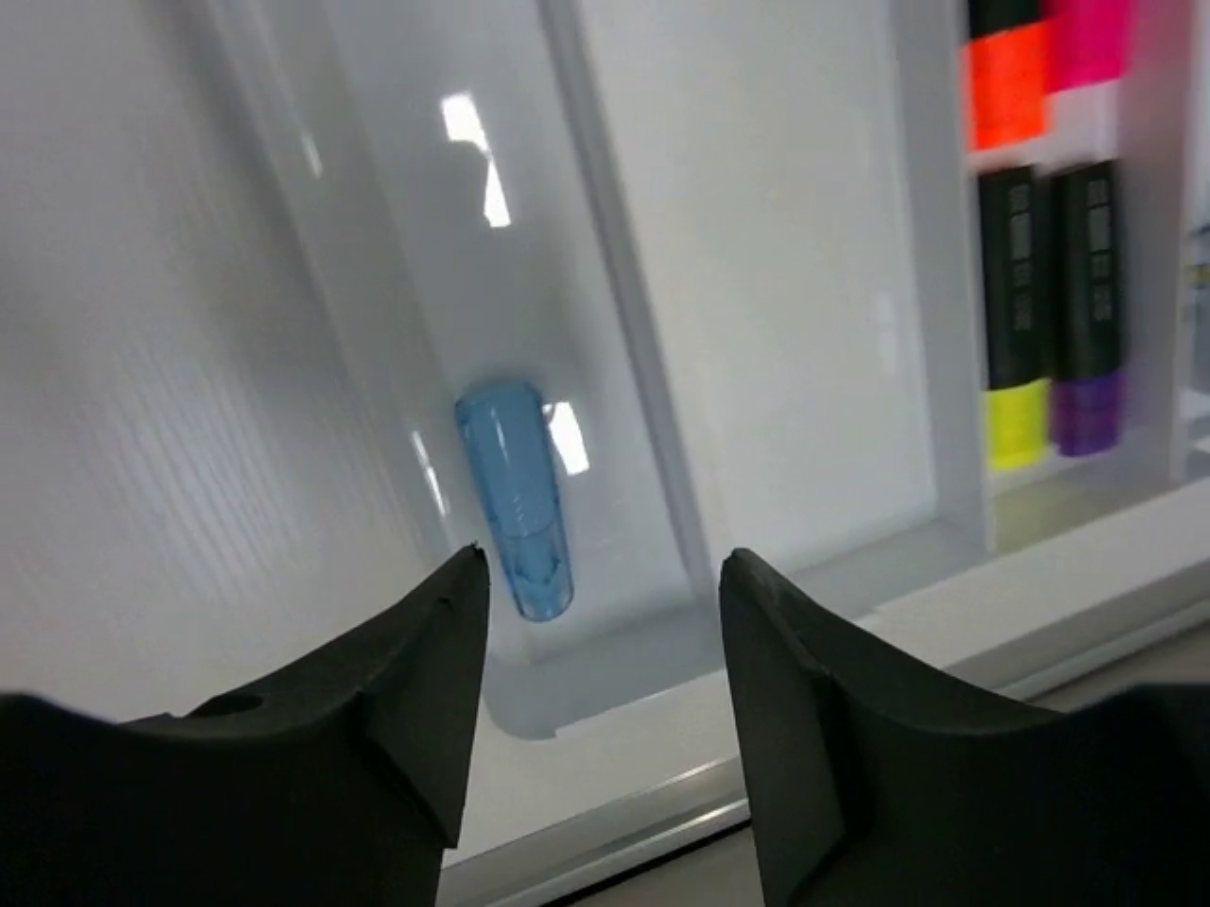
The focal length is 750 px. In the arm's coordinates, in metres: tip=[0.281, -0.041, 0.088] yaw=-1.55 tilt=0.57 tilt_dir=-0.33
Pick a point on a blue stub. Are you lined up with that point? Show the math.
Blue stub: pixel (517, 496)
Spot straight below the gripper: (544, 440)
Error right in the picture: about -0.009 m
Error up in the picture: about -0.017 m
Picture right, in the arm's axes = (cos(yaw), sin(yaw)) = (cos(-1.55), sin(-1.55)) = (0.021, -1.000)
Picture up, in the arm's axes = (-sin(yaw), cos(yaw)) = (1.000, 0.021)
Move = error right * picture right + error up * picture up = -0.009 * (0.021, -1.000) + (-0.017) * (1.000, 0.021) = (-0.017, 0.009) m
Goal = tip + move = (0.281, -0.041) + (-0.017, 0.009) = (0.264, -0.032) m
Length of the move = sqrt((-0.017)^2 + 0.009^2) = 0.019 m
Lined up (within 0.02 m)? 0.019 < 0.02, so yes
